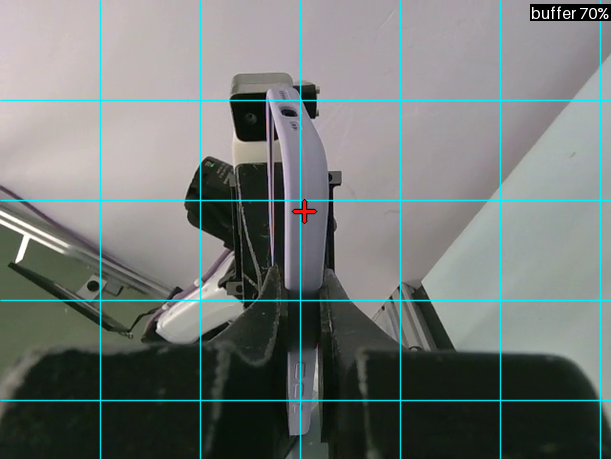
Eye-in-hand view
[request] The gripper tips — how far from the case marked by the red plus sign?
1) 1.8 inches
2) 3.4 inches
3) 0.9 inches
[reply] 1)
